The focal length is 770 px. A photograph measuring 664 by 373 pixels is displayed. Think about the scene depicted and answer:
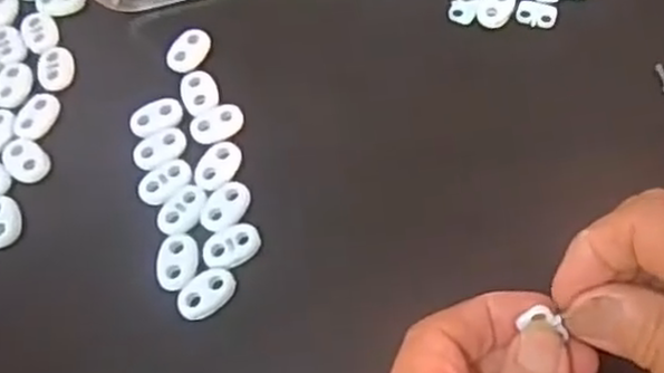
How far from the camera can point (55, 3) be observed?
0.388 metres

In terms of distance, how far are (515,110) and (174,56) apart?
6.24 inches

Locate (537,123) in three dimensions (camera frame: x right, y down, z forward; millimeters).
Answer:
(96, -29, 350)

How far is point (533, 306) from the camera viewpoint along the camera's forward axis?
0.248m

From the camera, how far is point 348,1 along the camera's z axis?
36.6 centimetres

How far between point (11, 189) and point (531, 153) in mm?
226

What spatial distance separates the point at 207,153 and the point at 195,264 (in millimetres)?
48

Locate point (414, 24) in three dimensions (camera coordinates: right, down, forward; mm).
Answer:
(39, -77, 357)

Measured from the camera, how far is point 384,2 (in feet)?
1.190

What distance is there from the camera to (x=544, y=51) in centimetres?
34.9

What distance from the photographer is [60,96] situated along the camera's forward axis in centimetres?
36.8

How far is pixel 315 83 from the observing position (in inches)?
13.94

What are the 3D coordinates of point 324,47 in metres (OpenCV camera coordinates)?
(-0.003, -0.065, 0.360)

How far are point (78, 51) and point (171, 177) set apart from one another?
0.087 metres

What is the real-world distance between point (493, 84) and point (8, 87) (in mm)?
220

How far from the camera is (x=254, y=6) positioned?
0.372 metres

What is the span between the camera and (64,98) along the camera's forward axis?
36.8cm

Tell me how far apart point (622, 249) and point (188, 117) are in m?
0.198
